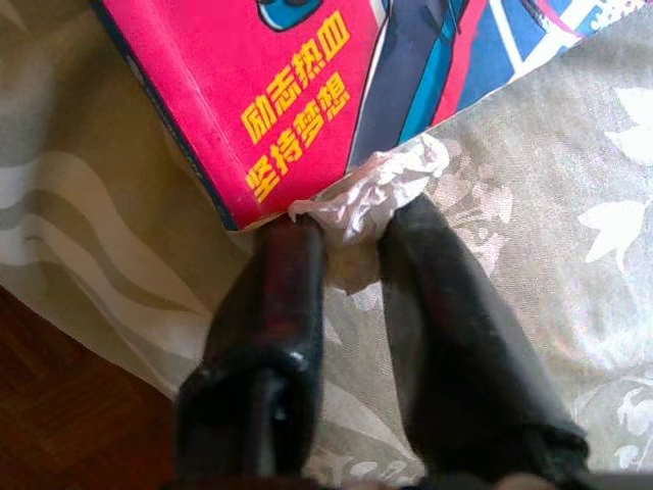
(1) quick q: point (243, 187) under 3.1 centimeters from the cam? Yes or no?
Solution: No
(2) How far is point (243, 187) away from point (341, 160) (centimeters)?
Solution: 2.1 centimeters
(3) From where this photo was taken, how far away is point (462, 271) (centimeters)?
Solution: 6.9 centimeters
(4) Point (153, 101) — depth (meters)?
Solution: 0.064 meters
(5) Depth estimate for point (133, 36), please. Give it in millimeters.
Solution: 63 millimeters
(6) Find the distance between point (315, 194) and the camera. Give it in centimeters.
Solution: 8.7 centimeters
